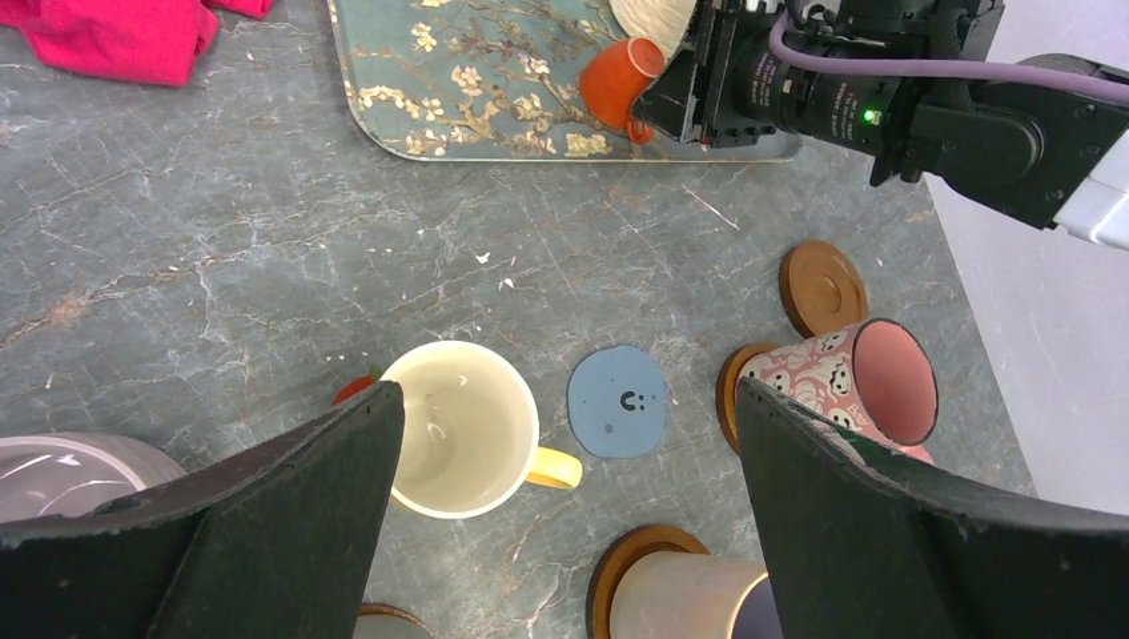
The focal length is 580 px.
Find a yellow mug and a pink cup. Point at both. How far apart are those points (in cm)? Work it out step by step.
Yellow mug: at (471, 453), depth ≈ 33.7 cm
Pink cup: at (856, 373), depth ≈ 36.3 cm
Offset across the image ≈ 24.3 cm
Depth offset = 36.3 - 33.7 = 2.6 cm
Total distance = √(offset across the image² + depth offset²) = √(24.3² + 2.6²) = 24.4 cm
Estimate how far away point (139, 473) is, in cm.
21.8
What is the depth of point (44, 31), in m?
0.304
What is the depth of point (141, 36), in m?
0.315
